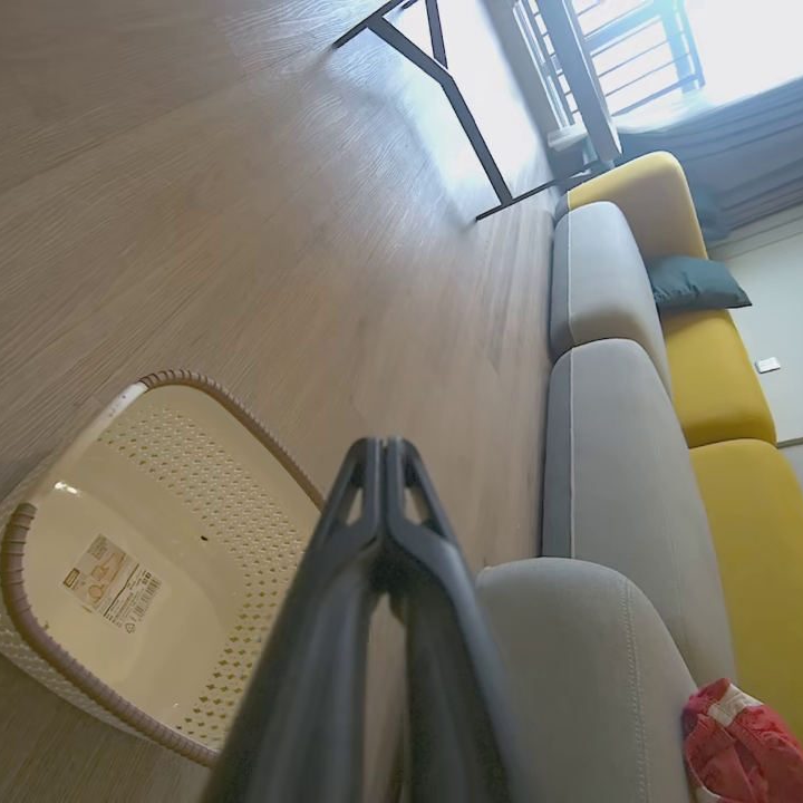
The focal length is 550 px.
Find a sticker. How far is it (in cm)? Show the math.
Pixel: (114, 587)
Opposite edges: (79, 560), (147, 610)
Apparent span = √((147 − 79)² + (610 − 560)²) = 84 px
Real span ≈ 7.7 cm
Distance = focal length × real span ÷ apparent span = 550 × 7.7 ÷ 84 = 50.4 cm
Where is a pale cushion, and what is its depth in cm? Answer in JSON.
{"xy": [623, 511], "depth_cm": 125.0}
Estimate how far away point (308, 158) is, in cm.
99.7
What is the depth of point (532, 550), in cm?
133.7
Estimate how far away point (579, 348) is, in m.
1.831
